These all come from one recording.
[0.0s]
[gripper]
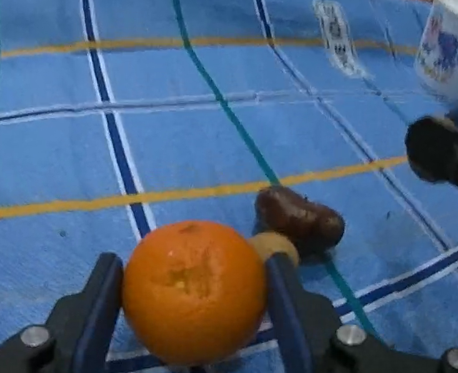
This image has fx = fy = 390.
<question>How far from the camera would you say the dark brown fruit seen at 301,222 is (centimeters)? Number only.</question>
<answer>15.9</answer>
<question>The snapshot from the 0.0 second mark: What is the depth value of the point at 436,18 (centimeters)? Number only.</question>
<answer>31.9</answer>
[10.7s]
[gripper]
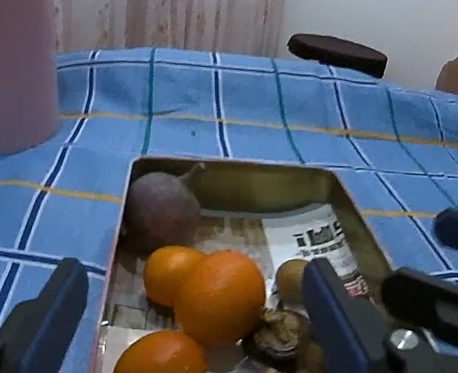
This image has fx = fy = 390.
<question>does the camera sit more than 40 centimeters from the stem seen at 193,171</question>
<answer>no</answer>
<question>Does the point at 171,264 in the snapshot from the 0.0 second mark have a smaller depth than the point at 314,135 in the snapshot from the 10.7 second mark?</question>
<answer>yes</answer>
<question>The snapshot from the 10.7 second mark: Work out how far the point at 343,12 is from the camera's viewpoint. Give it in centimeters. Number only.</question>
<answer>234.0</answer>
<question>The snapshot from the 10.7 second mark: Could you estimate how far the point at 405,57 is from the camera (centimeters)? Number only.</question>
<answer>230.5</answer>
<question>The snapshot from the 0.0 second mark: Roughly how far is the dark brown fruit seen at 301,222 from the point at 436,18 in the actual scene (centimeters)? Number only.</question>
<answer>30.3</answer>
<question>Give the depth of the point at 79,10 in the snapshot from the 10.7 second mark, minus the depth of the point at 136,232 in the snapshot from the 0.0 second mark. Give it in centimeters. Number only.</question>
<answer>92.0</answer>
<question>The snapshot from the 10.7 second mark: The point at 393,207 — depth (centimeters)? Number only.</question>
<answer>33.1</answer>
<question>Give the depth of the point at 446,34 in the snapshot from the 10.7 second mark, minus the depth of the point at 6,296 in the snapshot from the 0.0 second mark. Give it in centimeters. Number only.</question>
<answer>198.5</answer>
